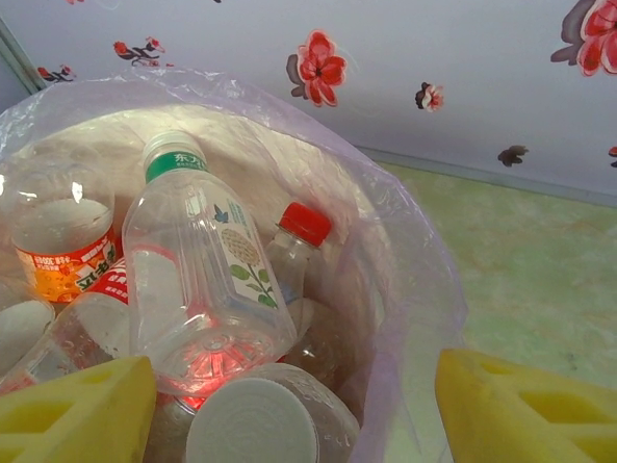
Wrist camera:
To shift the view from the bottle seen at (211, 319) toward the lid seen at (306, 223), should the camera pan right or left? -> Right.
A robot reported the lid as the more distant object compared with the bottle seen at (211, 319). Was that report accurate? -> Yes.
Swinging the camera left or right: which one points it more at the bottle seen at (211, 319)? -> Left.
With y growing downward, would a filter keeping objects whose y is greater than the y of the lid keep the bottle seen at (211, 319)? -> Yes.
